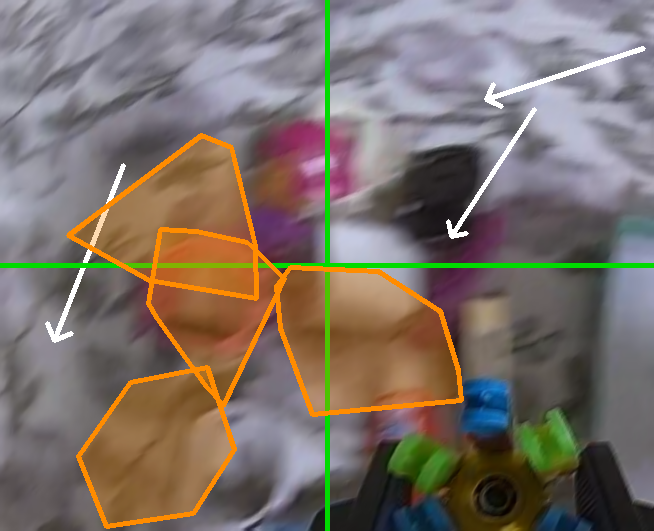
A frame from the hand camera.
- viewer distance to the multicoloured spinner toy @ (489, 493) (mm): 98
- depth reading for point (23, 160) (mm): 327
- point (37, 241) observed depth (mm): 298
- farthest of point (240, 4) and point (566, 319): point (240, 4)
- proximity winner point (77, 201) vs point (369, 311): point (369, 311)
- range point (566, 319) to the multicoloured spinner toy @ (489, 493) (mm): 163
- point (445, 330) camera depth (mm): 216
